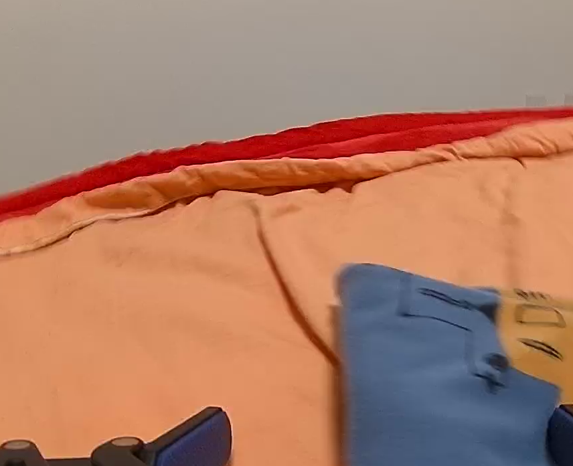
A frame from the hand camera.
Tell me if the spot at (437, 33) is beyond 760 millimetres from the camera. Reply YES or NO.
YES

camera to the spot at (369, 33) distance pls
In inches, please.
About 49.9 inches

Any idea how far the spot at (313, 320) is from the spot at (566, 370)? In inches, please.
About 4.3 inches

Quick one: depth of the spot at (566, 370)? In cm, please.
About 13.3 centimetres

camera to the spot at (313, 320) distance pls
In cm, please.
About 21.1 centimetres

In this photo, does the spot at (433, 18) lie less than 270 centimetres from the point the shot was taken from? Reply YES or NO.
YES

